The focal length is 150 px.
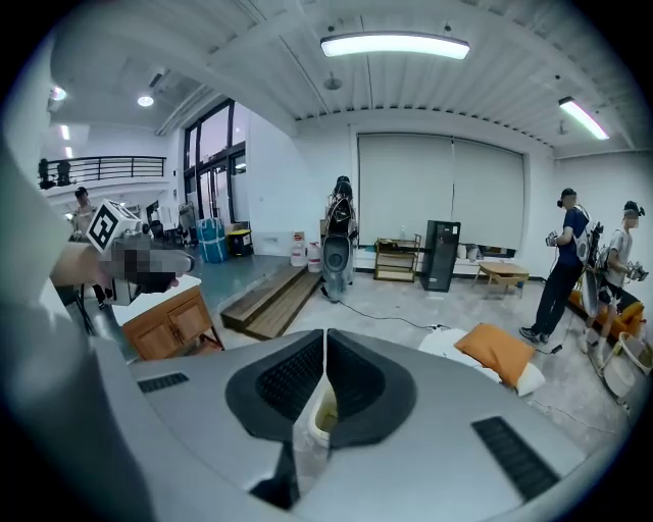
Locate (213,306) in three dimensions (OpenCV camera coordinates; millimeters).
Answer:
(-1242, 515, 1428)

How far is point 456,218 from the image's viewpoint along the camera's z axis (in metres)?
2.27

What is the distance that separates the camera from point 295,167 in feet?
8.93

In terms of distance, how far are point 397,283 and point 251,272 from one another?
7.779ft

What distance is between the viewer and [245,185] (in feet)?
11.58

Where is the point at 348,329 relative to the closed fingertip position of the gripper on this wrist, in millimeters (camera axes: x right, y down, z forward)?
(218, 680, 1411)

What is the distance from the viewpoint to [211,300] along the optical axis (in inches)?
60.92

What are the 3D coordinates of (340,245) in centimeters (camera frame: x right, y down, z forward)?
(15.1, -17.2, 190.4)

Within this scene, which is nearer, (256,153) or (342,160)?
(342,160)

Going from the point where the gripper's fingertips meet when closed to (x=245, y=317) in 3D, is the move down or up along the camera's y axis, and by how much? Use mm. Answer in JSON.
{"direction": "down", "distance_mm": 543}

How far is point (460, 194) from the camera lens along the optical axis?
2.14 metres

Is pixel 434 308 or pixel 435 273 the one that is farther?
pixel 435 273

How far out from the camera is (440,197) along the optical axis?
2.27 metres

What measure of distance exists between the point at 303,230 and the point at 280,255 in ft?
2.41

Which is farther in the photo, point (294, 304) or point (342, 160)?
point (342, 160)

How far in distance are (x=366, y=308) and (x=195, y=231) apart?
618.6 cm

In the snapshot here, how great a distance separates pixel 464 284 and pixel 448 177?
189.7 centimetres

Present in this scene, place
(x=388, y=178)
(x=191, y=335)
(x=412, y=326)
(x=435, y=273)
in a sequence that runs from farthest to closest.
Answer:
(x=388, y=178)
(x=435, y=273)
(x=412, y=326)
(x=191, y=335)

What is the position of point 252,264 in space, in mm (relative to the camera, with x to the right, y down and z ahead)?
(-1407, 102, 2723)

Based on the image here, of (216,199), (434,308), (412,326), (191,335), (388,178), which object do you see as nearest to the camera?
(191,335)

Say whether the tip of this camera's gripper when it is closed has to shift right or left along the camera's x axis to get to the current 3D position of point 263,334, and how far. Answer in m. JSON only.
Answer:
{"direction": "left", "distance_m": 0.605}

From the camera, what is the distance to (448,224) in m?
1.77

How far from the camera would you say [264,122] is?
8.471ft

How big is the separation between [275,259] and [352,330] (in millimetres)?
2085

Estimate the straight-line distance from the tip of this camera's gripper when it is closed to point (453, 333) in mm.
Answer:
1479

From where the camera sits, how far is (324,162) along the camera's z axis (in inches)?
100.76

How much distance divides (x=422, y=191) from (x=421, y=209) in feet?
1.07
